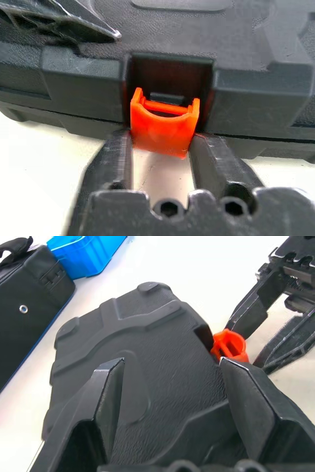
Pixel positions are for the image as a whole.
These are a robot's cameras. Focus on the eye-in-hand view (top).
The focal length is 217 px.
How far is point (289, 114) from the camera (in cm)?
8.9
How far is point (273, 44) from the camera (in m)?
0.094
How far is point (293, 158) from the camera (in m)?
0.132
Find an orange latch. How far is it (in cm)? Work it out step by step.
Position in the image: (163, 127)
Edge pixels: (130, 117), (195, 129)
Span in the image = √((195 − 130)² + (129 − 117)²) = 66 px
Actual span ≈ 2.8 cm
Distance from the camera = focal length × actual span / span in the image = 217 × 2.8 / 66 = 9.2 cm
